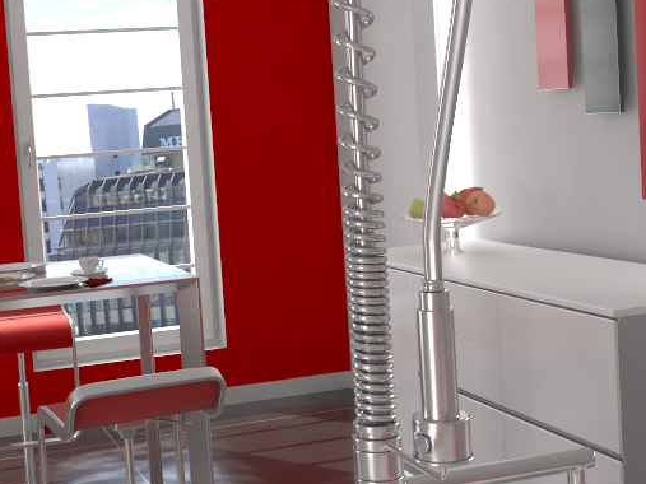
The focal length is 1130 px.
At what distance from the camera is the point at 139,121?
18.8ft

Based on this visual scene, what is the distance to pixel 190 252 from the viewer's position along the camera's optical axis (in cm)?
589

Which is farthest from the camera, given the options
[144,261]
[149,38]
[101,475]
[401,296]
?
[149,38]

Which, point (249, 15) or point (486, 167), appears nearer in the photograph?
point (486, 167)

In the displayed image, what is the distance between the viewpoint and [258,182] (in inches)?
231

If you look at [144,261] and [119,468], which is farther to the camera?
[119,468]

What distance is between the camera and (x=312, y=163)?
5977 millimetres

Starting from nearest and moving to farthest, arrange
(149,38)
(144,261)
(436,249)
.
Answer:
(436,249)
(144,261)
(149,38)

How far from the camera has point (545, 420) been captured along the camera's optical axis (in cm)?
351

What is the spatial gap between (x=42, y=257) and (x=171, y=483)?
5.03 ft

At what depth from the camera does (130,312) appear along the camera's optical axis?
580cm

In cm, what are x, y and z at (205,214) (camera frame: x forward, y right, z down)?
(592, -62, -14)

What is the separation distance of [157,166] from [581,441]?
3.06 meters

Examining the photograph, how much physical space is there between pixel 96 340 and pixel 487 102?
2.30 m

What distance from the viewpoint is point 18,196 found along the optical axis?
5.42m

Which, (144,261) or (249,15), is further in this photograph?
(249,15)

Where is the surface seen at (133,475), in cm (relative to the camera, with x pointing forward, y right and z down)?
(295, -50, 61)

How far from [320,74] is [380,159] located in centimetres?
70

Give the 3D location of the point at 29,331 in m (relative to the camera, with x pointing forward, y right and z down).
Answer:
(4.23, -1.11, 0.34)

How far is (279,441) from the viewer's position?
17.0 feet

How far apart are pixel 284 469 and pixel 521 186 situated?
5.05 feet

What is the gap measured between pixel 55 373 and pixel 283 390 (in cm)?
121

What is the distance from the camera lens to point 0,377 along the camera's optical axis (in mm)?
5451
